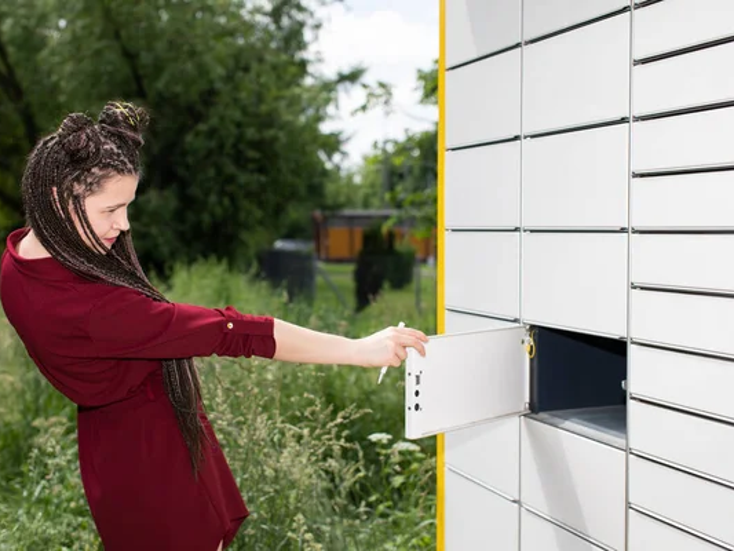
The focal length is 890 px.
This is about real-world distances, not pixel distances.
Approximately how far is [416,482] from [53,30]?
12.7m

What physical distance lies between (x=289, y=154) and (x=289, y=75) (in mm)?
1752

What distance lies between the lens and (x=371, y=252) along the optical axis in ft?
68.6

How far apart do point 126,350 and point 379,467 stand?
11.1 ft

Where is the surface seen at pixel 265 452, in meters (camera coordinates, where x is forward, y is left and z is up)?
(4.05, 0.46, -0.80)

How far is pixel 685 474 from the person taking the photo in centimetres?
238

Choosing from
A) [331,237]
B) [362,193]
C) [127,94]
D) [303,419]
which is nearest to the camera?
[303,419]

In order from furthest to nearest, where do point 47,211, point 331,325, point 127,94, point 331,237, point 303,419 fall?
1. point 331,237
2. point 127,94
3. point 331,325
4. point 303,419
5. point 47,211

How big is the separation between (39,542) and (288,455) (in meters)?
1.11

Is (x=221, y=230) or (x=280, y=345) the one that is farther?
(x=221, y=230)

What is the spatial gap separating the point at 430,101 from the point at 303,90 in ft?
25.0

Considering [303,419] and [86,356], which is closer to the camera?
[86,356]

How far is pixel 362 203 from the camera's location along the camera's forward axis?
2189 inches

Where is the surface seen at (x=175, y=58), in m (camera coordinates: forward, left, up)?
(14.43, 3.10, 3.52)

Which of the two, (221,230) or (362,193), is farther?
(362,193)

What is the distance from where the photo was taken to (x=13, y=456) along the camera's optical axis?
539 centimetres

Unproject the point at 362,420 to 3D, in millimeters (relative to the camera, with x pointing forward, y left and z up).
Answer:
(5524, 26, -898)

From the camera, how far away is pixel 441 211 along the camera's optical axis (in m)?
3.51

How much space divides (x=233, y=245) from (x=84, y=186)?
1344 cm

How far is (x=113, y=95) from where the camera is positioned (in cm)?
1418

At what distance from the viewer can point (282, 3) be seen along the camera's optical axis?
58.7 feet

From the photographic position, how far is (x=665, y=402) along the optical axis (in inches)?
95.7

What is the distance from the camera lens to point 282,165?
49.7ft
